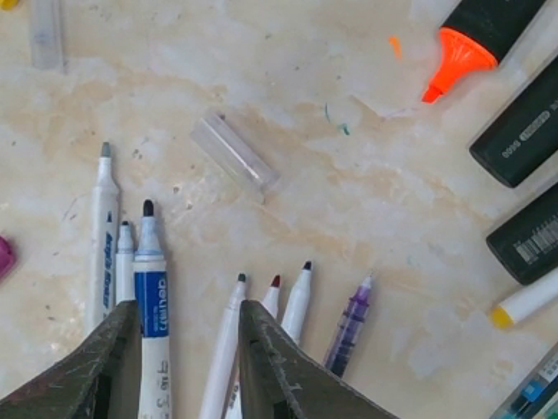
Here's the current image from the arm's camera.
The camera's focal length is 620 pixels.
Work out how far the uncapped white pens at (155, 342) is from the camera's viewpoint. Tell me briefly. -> The uncapped white pens at (155, 342) lies at roughly 0.26 m from the camera.
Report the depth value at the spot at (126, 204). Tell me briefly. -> The camera sees the spot at (126, 204) at a depth of 0.27 m.
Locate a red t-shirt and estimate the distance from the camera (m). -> The camera can't see the red t-shirt from here.
